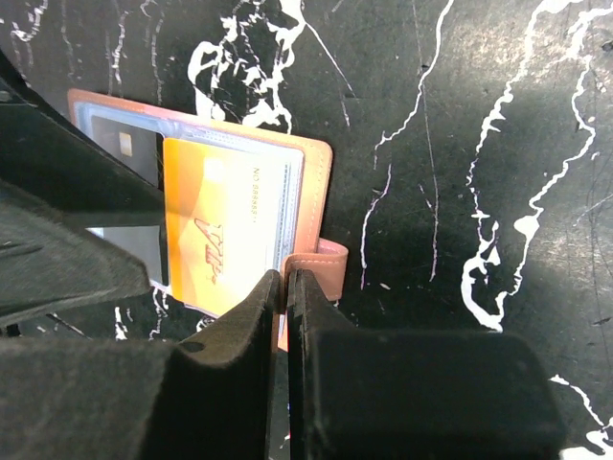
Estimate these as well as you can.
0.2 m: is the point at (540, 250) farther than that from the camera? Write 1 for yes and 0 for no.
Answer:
0
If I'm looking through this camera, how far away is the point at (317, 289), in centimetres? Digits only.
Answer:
12.0
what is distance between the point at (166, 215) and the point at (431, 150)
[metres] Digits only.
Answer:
0.127
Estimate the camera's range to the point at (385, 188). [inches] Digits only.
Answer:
5.7
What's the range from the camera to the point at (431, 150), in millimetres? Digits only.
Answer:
134
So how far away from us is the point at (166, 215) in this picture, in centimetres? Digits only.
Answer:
18.7
